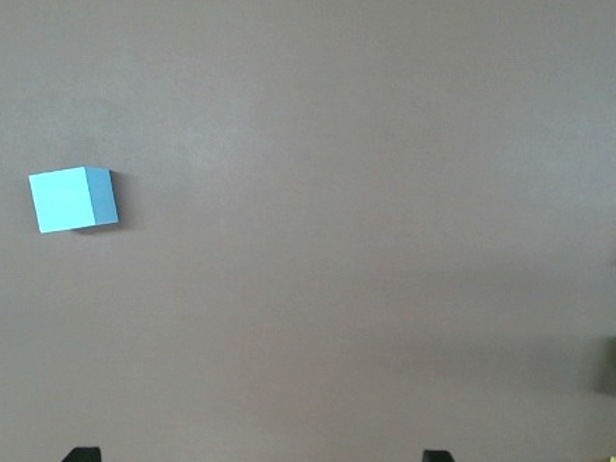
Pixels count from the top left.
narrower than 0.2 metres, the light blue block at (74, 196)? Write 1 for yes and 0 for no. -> 1
